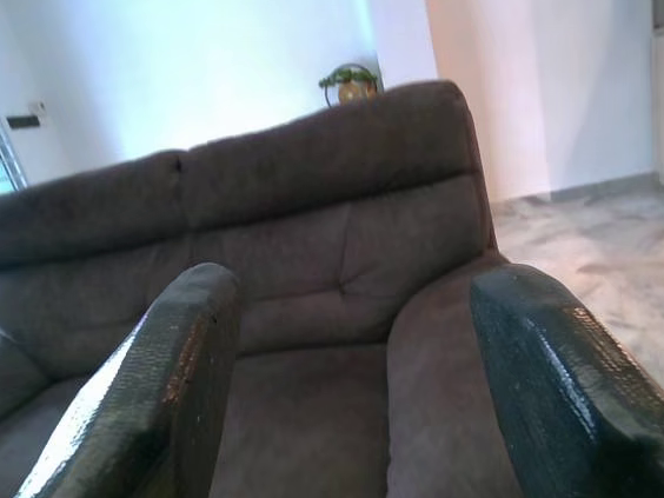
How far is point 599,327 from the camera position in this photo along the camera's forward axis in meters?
0.068

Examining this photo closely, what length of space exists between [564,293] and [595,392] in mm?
21

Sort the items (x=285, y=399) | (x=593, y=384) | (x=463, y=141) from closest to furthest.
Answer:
(x=593, y=384) → (x=285, y=399) → (x=463, y=141)

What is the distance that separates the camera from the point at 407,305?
3.106 feet

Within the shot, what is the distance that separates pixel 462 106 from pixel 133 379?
101.9 cm

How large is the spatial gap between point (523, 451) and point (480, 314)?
0.026 m

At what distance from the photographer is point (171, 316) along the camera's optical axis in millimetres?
72

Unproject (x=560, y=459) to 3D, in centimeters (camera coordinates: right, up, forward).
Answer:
(3.2, -3.0, 6.6)

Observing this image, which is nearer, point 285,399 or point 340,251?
point 285,399

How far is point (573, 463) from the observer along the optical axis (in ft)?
0.209

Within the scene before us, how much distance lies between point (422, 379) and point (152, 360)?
0.682m

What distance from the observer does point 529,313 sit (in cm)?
7.4

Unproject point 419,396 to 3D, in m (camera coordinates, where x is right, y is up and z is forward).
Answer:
(0.123, -0.208, 0.671)

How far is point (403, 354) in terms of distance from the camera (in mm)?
806

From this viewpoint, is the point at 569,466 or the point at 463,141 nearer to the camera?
the point at 569,466

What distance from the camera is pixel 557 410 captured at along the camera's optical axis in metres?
0.066

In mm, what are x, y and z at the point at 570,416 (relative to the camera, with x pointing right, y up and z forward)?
(32, -22, 63)

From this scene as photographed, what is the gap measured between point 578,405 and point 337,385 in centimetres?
81.4

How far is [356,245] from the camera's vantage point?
994 millimetres

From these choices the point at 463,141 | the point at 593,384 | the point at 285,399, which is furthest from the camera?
the point at 463,141

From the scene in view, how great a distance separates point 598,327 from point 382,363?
0.842 metres

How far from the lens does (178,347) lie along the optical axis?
65 millimetres
